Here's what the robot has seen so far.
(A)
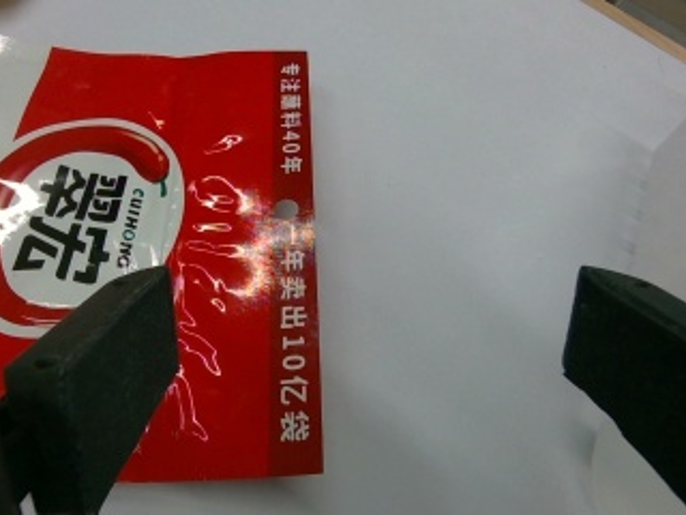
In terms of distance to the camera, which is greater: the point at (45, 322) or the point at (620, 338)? The point at (45, 322)
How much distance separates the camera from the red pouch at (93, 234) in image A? ~14.0 centimeters
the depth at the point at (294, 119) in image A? ~16.9 centimeters
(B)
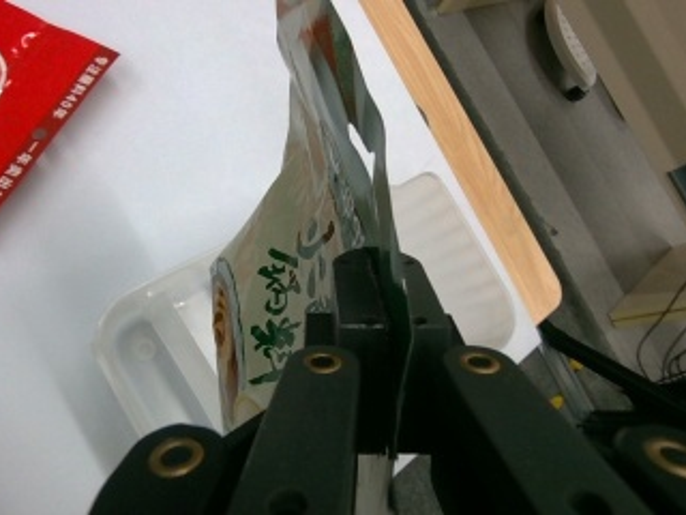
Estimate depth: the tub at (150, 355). ~28.5 centimeters
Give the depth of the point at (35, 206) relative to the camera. ~27.7 centimeters
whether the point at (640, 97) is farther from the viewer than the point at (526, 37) No
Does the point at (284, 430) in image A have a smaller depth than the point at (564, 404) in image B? Yes
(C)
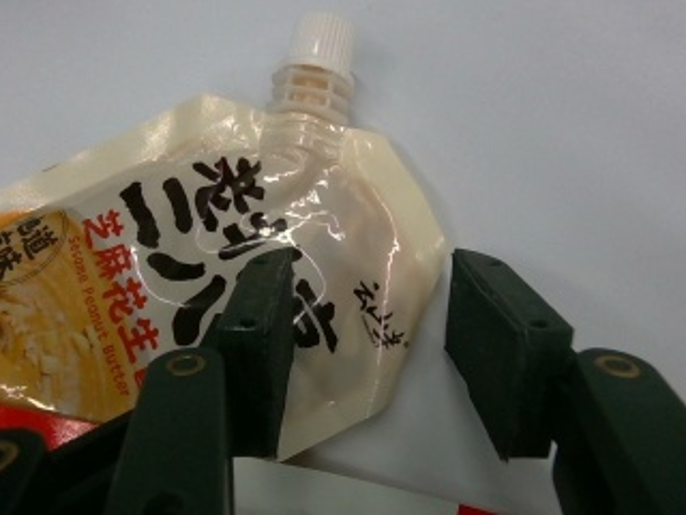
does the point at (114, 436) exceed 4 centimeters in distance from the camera Yes
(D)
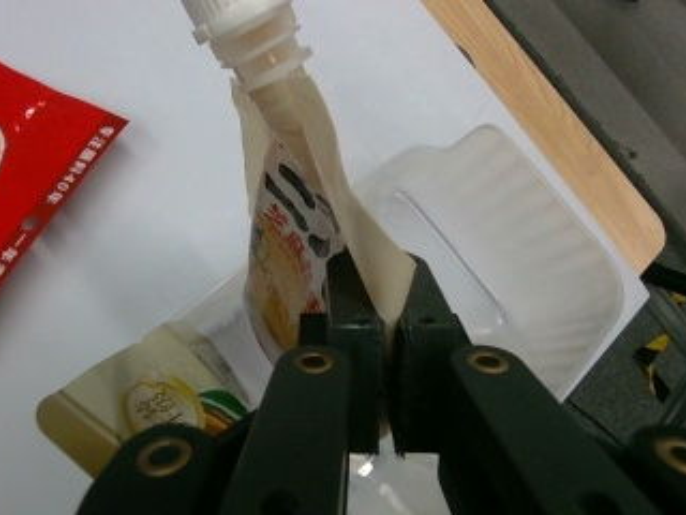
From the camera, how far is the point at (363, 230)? ~8.9 centimeters
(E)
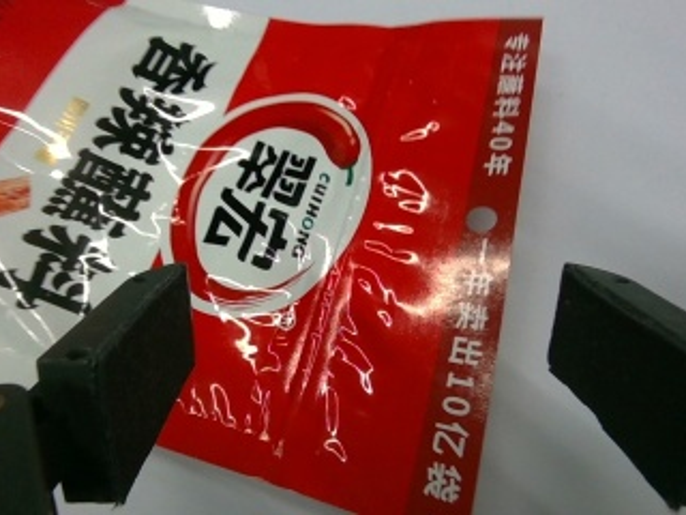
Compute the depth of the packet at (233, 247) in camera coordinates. ~14.1 centimeters
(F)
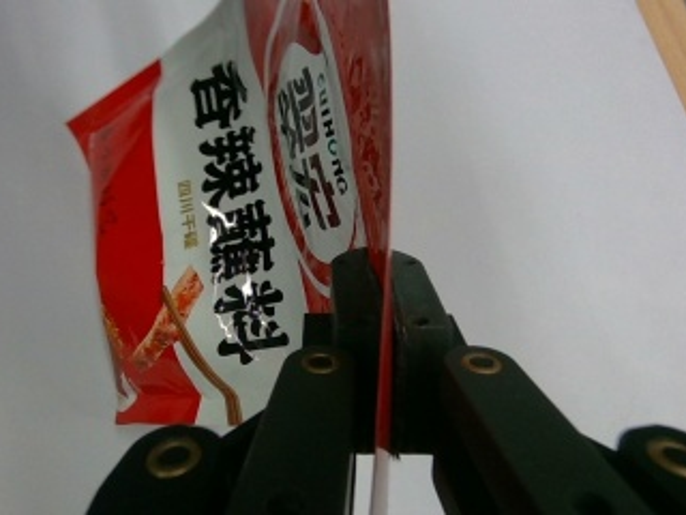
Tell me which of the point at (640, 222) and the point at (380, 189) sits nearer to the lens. The point at (380, 189)
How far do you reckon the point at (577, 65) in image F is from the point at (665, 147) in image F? ~8.6 centimeters
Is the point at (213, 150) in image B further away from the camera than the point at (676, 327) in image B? No
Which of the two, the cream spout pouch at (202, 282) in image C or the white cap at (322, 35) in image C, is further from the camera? The white cap
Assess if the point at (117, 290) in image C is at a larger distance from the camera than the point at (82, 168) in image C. No
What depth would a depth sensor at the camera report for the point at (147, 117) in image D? ~29.3 centimeters
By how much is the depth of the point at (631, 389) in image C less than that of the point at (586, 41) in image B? 121.5 centimeters
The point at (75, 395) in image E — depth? ~5.9 centimeters
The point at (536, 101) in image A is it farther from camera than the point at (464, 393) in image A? Yes
